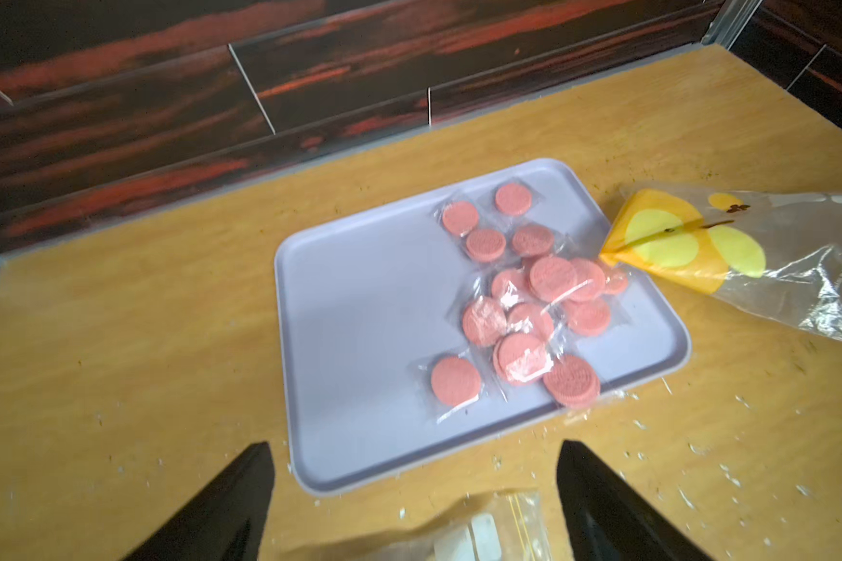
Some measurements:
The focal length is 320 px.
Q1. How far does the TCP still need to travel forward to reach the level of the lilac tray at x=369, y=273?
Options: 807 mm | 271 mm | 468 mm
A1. 271 mm

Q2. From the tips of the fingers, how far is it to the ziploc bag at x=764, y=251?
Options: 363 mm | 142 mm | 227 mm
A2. 363 mm

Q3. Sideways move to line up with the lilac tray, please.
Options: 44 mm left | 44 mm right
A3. 44 mm left

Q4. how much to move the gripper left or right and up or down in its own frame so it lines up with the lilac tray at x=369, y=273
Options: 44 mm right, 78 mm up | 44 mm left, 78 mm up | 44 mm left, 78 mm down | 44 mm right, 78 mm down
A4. 44 mm left, 78 mm down

